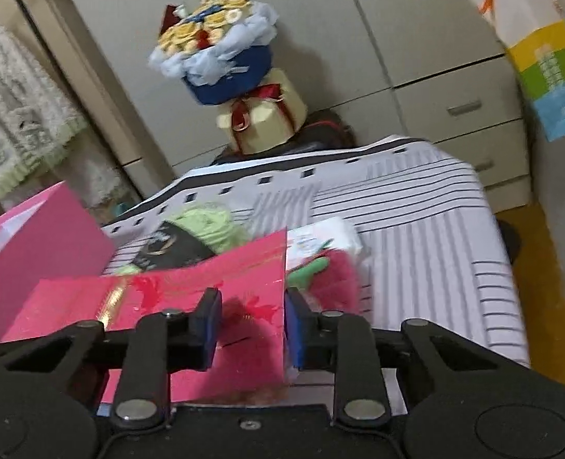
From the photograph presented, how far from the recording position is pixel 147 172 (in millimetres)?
1338

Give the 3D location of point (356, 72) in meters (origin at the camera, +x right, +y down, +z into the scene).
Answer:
(0.194, -0.393, 0.911)

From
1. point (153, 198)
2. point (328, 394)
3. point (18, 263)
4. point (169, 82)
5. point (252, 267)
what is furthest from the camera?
point (169, 82)

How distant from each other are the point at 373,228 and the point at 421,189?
0.191 feet

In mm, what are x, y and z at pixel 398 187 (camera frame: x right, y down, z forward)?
(102, -36, 329)

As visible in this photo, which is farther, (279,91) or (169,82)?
(169,82)

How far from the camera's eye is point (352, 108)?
3.185ft

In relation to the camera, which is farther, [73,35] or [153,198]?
[73,35]

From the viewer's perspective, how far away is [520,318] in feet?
0.64

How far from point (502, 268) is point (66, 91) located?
1.37 metres

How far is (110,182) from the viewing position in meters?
1.33

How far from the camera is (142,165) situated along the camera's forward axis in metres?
1.32

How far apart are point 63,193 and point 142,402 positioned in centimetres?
40.1

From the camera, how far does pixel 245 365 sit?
0.13m

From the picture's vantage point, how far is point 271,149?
85.3cm

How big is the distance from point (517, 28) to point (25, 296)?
2.225ft

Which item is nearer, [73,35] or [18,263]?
[18,263]

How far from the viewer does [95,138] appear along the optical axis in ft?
4.20

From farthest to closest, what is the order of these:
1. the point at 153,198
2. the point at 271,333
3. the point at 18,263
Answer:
1. the point at 153,198
2. the point at 18,263
3. the point at 271,333

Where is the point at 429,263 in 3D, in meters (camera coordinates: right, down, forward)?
(0.101, 0.024, 0.252)

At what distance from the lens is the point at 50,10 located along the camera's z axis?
3.183 feet

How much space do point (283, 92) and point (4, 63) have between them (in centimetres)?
94.9

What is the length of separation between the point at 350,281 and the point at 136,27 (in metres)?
0.99
